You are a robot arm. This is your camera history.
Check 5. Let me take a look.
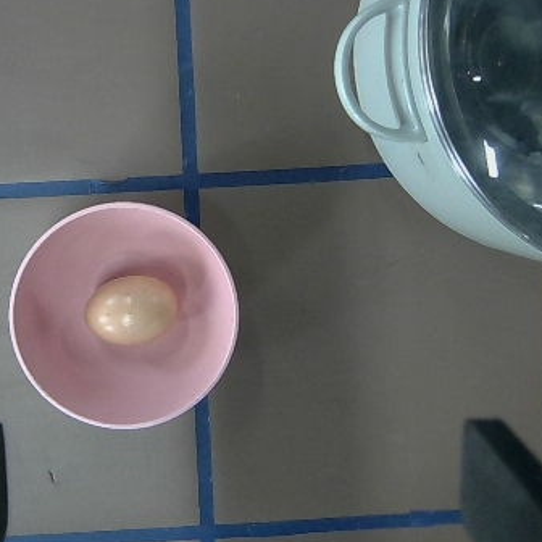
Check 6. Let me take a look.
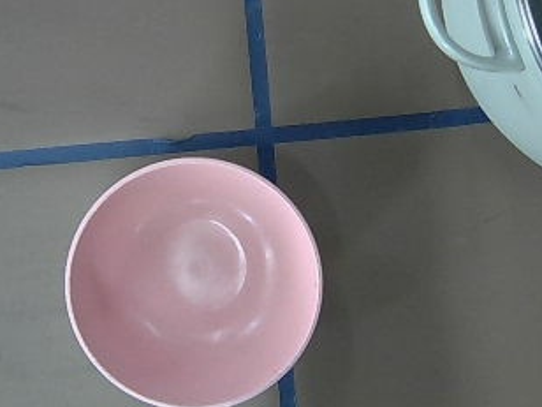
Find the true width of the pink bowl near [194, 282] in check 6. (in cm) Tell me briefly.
Something like 13.3 centimetres.

